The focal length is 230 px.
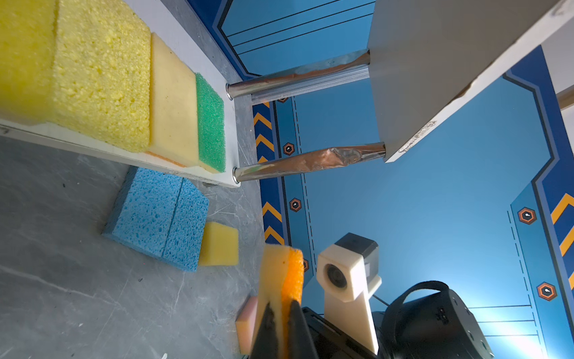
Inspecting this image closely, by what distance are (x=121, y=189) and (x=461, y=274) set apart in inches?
34.82

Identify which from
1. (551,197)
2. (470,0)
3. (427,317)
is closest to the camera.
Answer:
(470,0)

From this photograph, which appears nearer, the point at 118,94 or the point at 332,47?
the point at 118,94

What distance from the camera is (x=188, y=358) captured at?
0.327 m

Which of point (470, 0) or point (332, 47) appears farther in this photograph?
point (332, 47)

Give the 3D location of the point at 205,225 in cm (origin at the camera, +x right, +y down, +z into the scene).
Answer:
(-14.5, 7.7, 40.1)

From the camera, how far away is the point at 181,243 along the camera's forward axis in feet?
1.070

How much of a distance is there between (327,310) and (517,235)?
80.2 cm

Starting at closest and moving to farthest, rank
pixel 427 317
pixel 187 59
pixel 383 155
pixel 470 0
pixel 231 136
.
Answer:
1. pixel 470 0
2. pixel 427 317
3. pixel 187 59
4. pixel 383 155
5. pixel 231 136

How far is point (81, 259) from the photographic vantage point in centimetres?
20.9

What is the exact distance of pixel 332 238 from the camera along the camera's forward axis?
0.778 m

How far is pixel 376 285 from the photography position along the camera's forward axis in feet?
0.612

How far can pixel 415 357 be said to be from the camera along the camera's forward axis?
20.9 centimetres

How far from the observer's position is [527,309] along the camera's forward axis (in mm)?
652

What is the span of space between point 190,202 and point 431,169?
2.427 ft

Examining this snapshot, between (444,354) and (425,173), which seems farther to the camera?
(425,173)

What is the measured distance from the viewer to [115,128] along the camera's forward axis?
177 mm

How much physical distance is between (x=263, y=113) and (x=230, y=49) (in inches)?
10.04

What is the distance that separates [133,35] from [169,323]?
0.324 m

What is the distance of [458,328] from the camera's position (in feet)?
0.629

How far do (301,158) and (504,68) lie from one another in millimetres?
287

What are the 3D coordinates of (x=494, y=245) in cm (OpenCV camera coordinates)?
(62.2, 18.7, 68.8)

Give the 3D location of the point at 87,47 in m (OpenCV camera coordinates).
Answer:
(-0.145, -0.089, 0.163)
